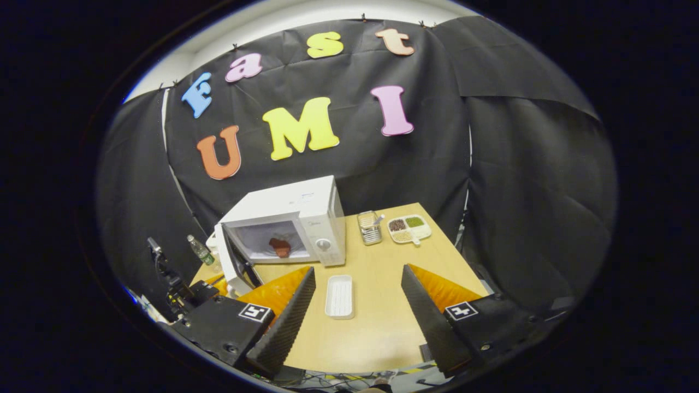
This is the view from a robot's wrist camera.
the microwave located at (289, 218) depth (centimetres)	47.5
distance camera to the table located at (382, 295) (centimetres)	42.6
farther one between the spot at (353, 142) and the spot at (369, 286)	spot at (353, 142)
the spot at (312, 219) distance to camera (centimetres)	45.2
the spot at (308, 325) depth (from camera) (centimetres)	34.5
farther from viewpoint the spot at (326, 120) vs the spot at (431, 264)	spot at (326, 120)
estimated 3D distance, the table located at (382, 295) to the microwave located at (289, 218) (centimetres)	36.5
